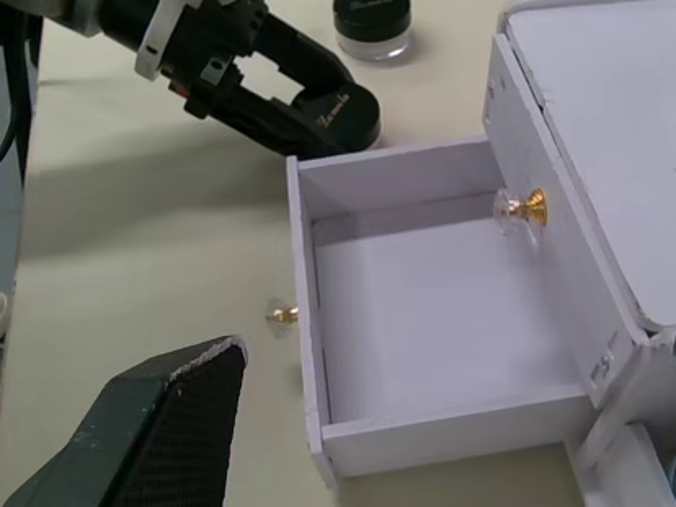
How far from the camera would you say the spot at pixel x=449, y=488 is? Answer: 0.266 meters
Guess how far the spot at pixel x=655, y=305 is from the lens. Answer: 0.174 meters
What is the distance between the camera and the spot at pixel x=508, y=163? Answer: 0.270 meters
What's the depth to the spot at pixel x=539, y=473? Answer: 0.266 meters
